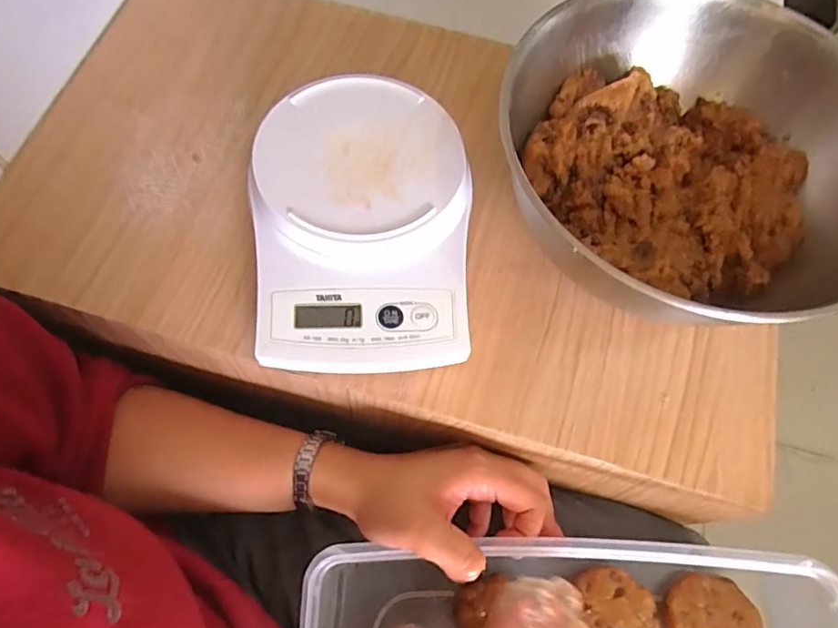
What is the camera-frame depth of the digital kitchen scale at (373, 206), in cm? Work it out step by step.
Edge pixels: (359, 75), (359, 374)
Physical size parallel to the image plane: about 18.1 cm
Size in pixels = 374 - 75 = 299 px
Focal length: about 550 px
Distance = focal length * physical size / size in pixels = 550 * 18.1 / 299 = 33.3 cm
